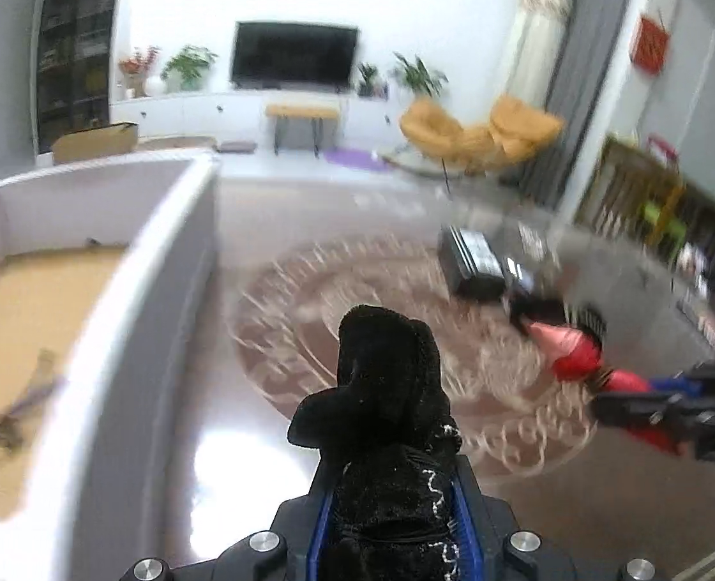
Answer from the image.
How far is the point at (583, 99) from the point at (248, 57)?
A) 2.37 meters B) 1.26 meters
A
How far is the point at (648, 264) from the point at (350, 135)?
A) 1.15 meters B) 2.49 meters
B
How far is the point at (315, 79) from the point at (274, 145)?
A) 1.25 meters B) 0.60 meters C) 0.28 meters
B
Give the range difference of the point at (583, 99) relative to the point at (648, 264).
A) 2.44 meters B) 1.50 meters
B
Estimate depth: the point at (378, 457).
A) 0.10 meters B) 0.22 meters
A
